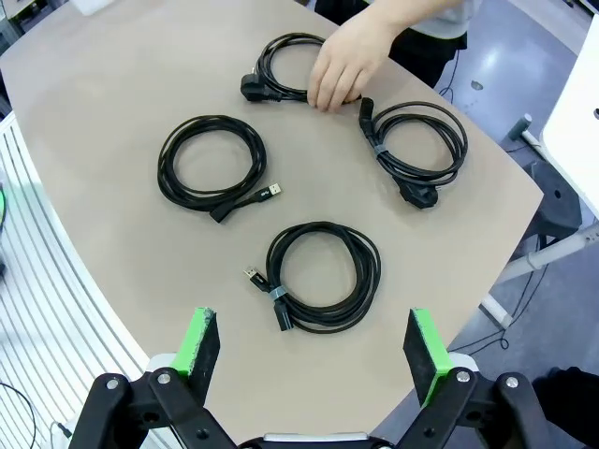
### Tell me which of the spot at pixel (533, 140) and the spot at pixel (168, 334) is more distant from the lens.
The spot at pixel (533, 140).

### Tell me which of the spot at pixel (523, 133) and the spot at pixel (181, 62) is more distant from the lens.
The spot at pixel (523, 133).

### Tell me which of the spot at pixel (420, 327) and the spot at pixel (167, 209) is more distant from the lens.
The spot at pixel (167, 209).

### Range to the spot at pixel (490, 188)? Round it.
18 inches.

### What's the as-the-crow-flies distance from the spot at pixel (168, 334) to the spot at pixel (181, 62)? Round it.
18 inches.

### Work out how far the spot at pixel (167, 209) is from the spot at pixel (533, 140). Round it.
72 inches.

